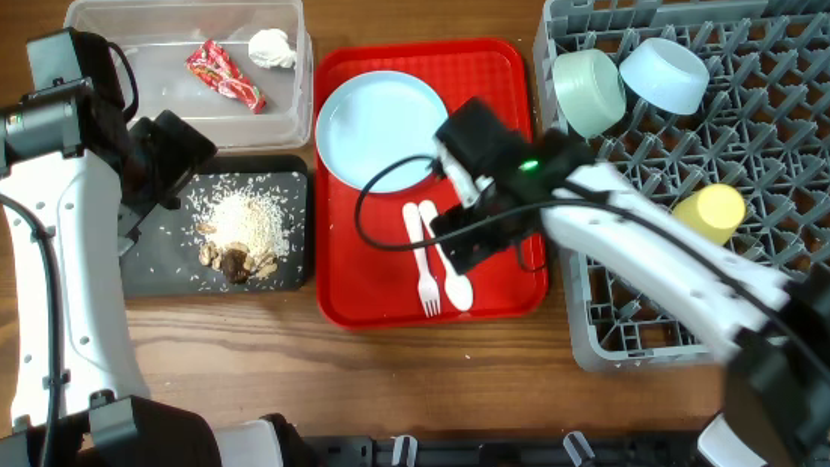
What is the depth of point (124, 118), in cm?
53.7
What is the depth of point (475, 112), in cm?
60.6
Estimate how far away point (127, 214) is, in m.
0.645
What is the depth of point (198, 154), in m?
0.682
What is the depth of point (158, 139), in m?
0.659
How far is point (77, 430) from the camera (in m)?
0.417
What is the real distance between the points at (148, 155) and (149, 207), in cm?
6.6
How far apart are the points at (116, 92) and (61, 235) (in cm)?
18.1
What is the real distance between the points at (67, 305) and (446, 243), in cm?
37.2
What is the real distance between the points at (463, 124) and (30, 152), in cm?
32.3
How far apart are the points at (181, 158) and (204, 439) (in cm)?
29.5
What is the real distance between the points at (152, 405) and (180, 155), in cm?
31.3
